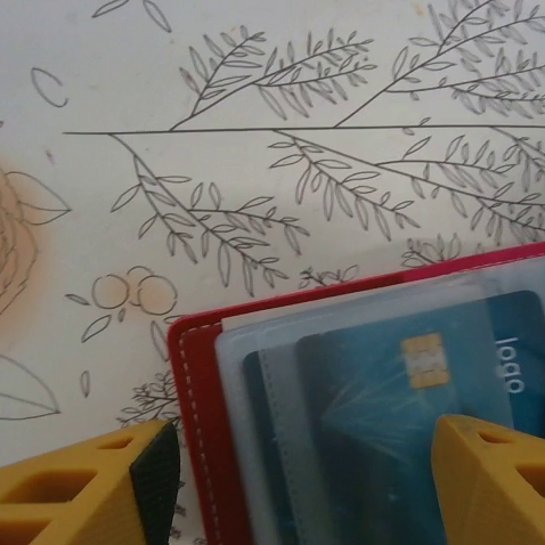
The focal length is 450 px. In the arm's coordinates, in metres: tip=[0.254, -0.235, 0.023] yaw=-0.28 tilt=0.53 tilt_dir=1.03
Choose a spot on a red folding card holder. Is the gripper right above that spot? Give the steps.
Red folding card holder: at (192, 335)
Going straight down, the gripper lands at: (302, 437)
Error right in the image ≈ -0.024 m
Error up in the image ≈ 0.021 m
Image right, in the arm's axes = (cos(yaw), sin(yaw)) = (cos(-0.28), sin(-0.28)) = (0.961, -0.276)
Image up, in the arm's axes = (-sin(yaw), cos(yaw)) = (0.276, 0.961)
Move = error right × image right + error up × image up = -0.024 × (0.961, -0.276) + 0.021 × (0.276, 0.961) = (-0.017, 0.027) m
Goal = tip + move = (0.254, -0.235) + (-0.017, 0.027) = (0.237, -0.208) m
Distance to move = √((-0.017)² + 0.027²) = 0.032 m
Lined up (within 0.02 m)? 0.032 ≥ 0.02, so no
